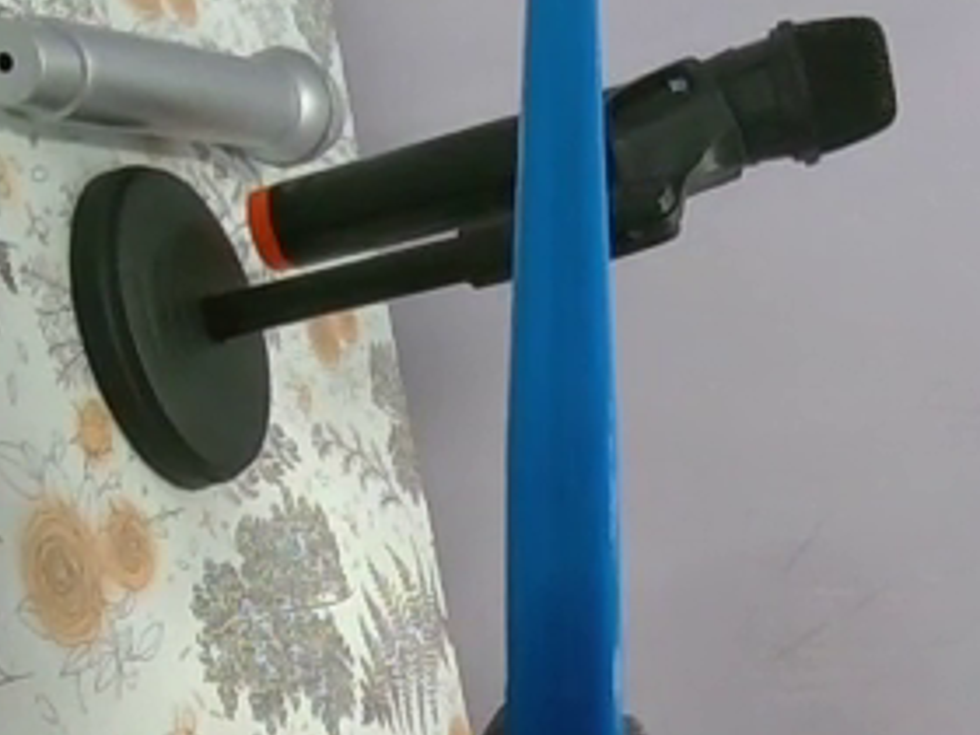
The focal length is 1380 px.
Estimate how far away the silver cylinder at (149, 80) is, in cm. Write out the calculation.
Real size ≈ 3.5 cm
Opposite edges: (142, 143), (155, 39)
Size in pixels = √((155 - 142)² + (143 - 39)²) = 105 px
Distance = focal length × real size / size in pixels = 1380 × 3.5 / 105 = 46.0 cm
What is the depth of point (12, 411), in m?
0.40
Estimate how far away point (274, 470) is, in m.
0.57
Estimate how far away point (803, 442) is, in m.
0.78
